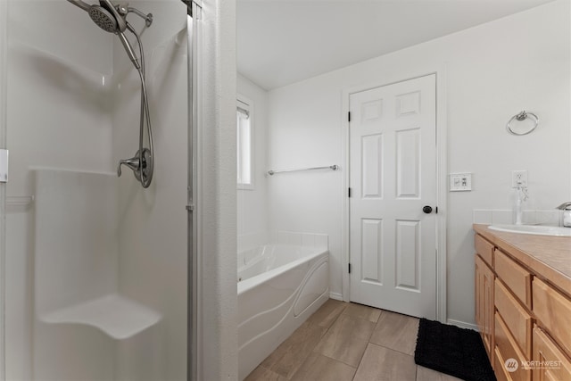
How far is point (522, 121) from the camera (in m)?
1.60
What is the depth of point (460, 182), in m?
1.79
